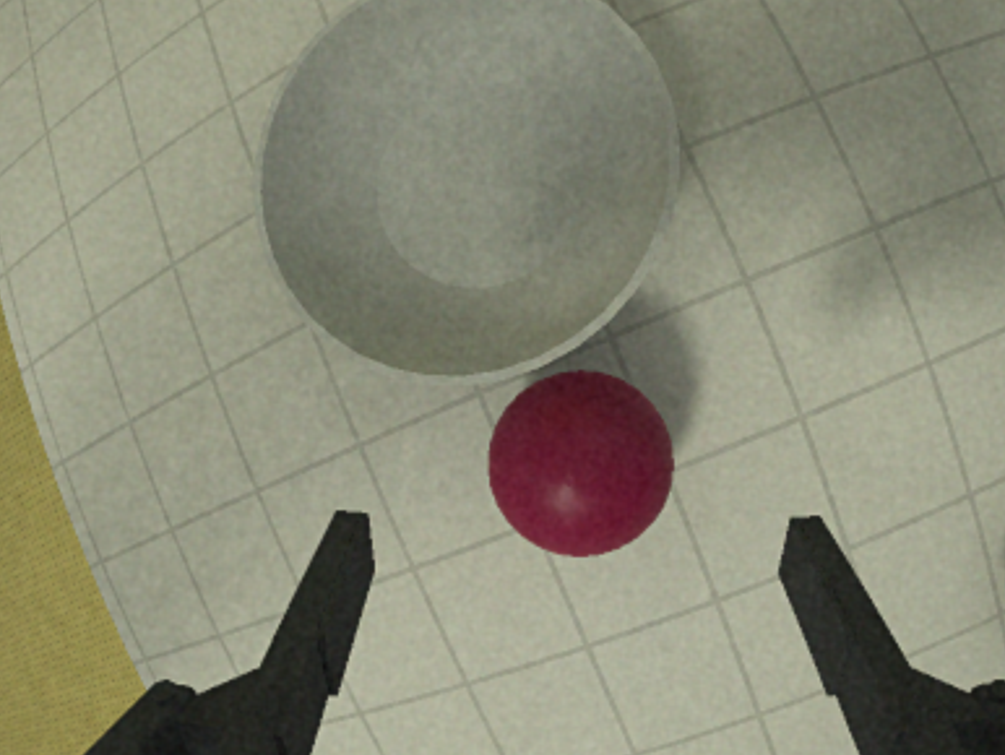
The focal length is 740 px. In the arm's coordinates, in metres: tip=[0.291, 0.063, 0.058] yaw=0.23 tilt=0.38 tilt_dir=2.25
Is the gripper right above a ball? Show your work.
Ball: pixel (581, 464)
Spot straight below the gripper: (599, 503)
Error right in the image ≈ -0.005 m
Error up in the image ≈ 0.010 m
Image right, in the arm's axes = (cos(yaw), sin(yaw)) = (cos(0.23), sin(0.23)) = (0.974, 0.228)
Image up, in the arm's axes = (-sin(yaw), cos(yaw)) = (-0.228, 0.974)
Move = error right × image right + error up × image up = -0.005 × (0.974, 0.228) + 0.010 × (-0.228, 0.974) = (-0.007, 0.009) m
Goal = tip + move = (0.291, 0.063) + (-0.007, 0.009) = (0.284, 0.072) m
Length of the move = √((-0.007)² + 0.009²) = 0.011 m
Lined up (within 0.02 m)? 0.011 < 0.02, so yes
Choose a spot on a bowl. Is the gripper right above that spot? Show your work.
Bowl: pixel (467, 173)
Spot straight below the gripper: (599, 503)
Error right in the image ≈ -0.052 m
Error up in the image ≈ 0.102 m
Image right, in the arm's axes = (cos(yaw), sin(yaw)) = (cos(0.23), sin(0.23)) = (0.974, 0.228)
Image up, in the arm's axes = (-sin(yaw), cos(yaw)) = (-0.228, 0.974)
Move = error right × image right + error up × image up = -0.052 × (0.974, 0.228) + 0.102 × (-0.228, 0.974) = (-0.074, 0.087) m
Goal = tip + move = (0.291, 0.063) + (-0.074, 0.087) = (0.217, 0.150) m
Length of the move = √((-0.074)² + 0.087²) = 0.114 m
Lined up (within 0.02 m)? 0.114 ≥ 0.02, so no
